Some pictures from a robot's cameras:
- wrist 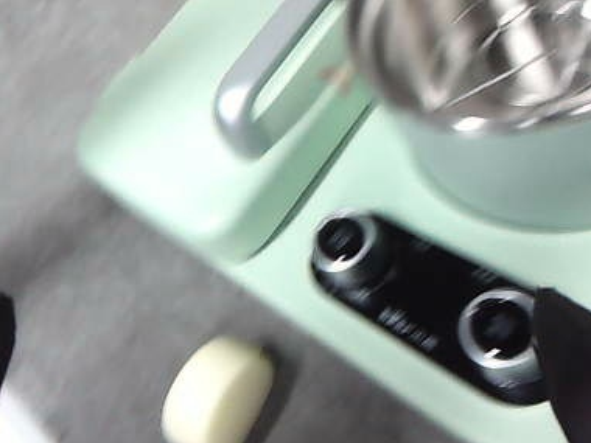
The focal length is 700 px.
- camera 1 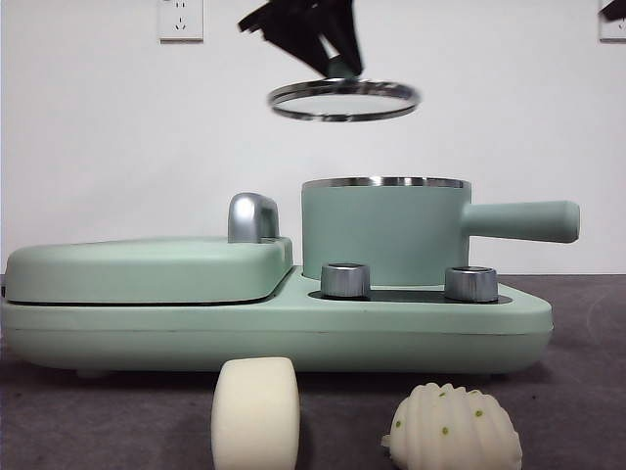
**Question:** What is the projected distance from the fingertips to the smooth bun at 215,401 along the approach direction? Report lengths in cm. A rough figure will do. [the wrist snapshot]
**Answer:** ~18 cm

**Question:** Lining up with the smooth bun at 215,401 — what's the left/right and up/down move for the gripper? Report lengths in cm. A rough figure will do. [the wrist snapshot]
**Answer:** left: 3 cm, then down: 18 cm

